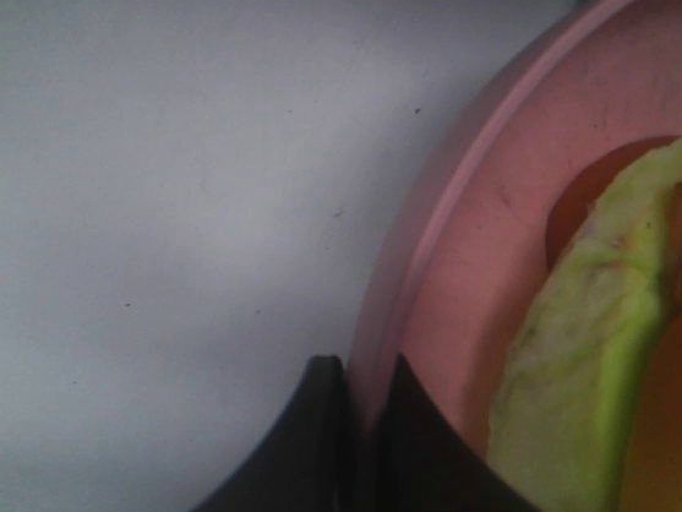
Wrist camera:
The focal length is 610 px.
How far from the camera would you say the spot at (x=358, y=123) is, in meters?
0.206 meters

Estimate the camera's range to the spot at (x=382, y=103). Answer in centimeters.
20.8 centimeters

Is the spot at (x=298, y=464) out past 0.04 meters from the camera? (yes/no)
yes

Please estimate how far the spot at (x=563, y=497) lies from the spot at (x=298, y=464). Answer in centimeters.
7.2 centimeters

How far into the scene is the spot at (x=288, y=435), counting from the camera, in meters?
0.087 meters

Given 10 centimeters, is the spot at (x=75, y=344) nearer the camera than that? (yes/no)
no

